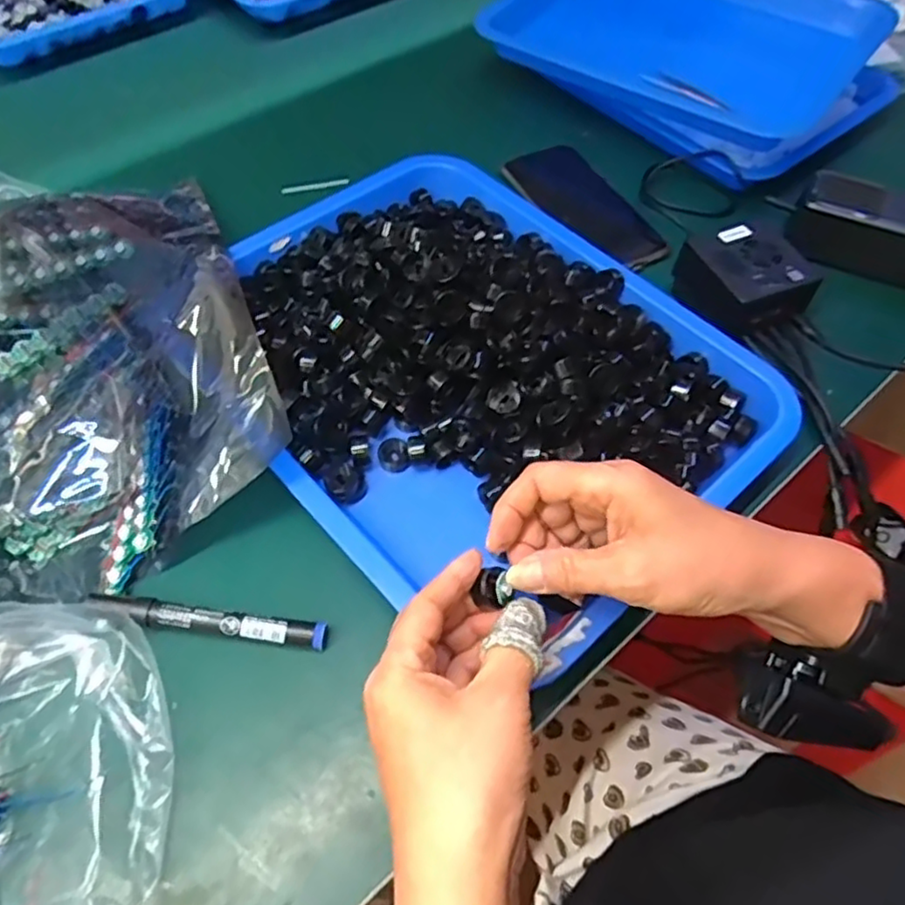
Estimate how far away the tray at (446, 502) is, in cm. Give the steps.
Edges: (233, 245), (616, 622)
Physical size ~ 36.8 cm
Apparent size = sqrt((616 - 233)**2 + (622 - 245)**2) = 537 px
Focal length ~ 660 px
Distance from the camera = focal length * physical size / apparent size = 660 * 36.8 / 537 = 45.2 cm
